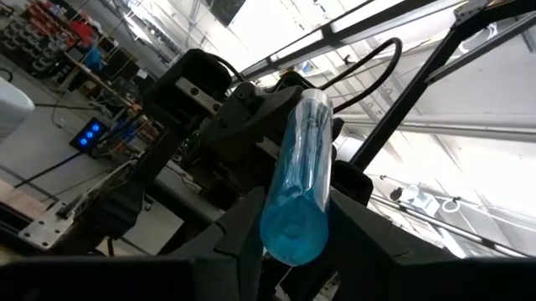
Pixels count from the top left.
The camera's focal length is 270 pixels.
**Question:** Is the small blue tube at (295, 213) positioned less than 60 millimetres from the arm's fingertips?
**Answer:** Yes.

